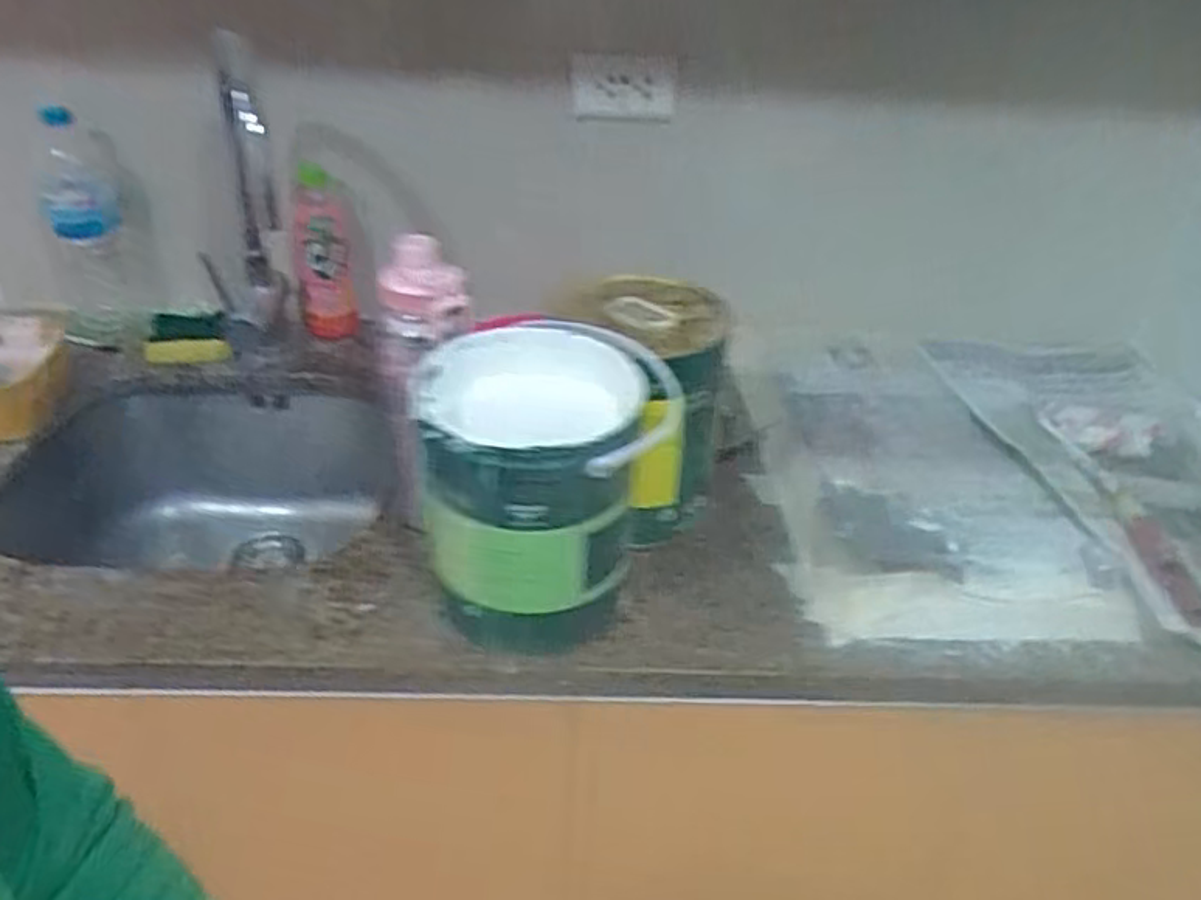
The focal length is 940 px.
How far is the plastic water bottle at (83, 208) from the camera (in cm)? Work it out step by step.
Edges: (62, 105), (97, 312)
Physical span: about 22.9 cm
Span in the image = sqrt((97 - 62)^2 + (312 - 105)^2) = 210 px
Distance from the camera = focal length * physical span / span in the image = 940 * 22.9 / 210 = 102.5 cm
